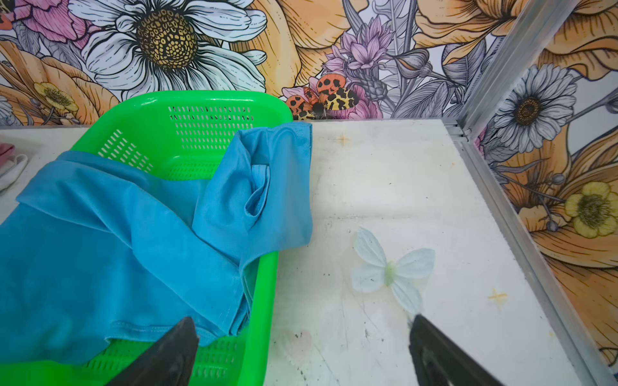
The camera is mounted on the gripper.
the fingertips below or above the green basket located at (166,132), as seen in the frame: below
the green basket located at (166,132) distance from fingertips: 38.0 centimeters
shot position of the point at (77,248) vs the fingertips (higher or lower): higher
